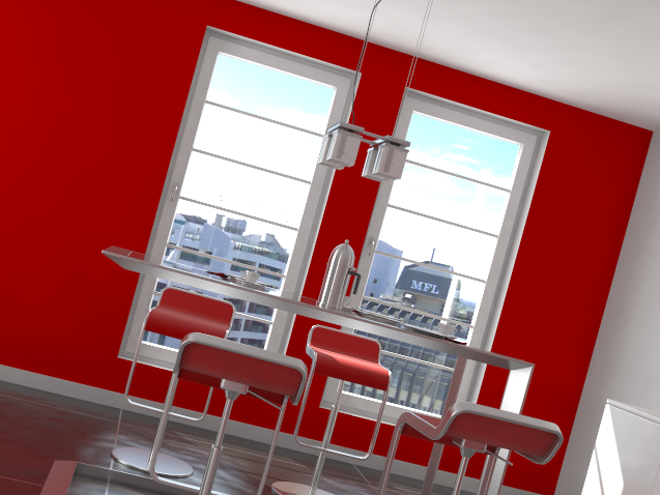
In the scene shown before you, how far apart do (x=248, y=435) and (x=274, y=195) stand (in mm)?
1521

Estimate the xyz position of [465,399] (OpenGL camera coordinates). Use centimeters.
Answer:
(90, -100, -610)

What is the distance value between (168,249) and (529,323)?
7.85 ft

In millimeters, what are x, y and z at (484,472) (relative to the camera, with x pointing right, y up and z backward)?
(611, -893, -3646)

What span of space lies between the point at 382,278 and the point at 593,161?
158cm

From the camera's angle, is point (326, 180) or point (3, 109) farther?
point (326, 180)

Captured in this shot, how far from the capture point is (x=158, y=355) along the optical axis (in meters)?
5.71

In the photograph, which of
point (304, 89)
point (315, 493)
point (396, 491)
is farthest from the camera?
point (304, 89)

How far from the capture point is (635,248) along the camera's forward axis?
5985 mm

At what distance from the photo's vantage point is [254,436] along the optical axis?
18.7 ft

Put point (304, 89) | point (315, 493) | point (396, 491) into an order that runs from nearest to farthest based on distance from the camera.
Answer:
point (315, 493), point (396, 491), point (304, 89)

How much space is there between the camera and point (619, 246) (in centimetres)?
616

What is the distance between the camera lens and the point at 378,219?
5954 mm

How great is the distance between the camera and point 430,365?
606 cm

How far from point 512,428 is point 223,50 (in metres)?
3.55

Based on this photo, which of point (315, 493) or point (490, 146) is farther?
point (490, 146)

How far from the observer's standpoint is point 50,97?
5.45 meters

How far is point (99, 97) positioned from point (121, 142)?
29 centimetres

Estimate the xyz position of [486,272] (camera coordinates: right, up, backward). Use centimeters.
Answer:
(103, -17, -612)

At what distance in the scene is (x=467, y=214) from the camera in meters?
6.09

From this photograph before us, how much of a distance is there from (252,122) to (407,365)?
187cm

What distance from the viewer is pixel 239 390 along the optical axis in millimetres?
2948
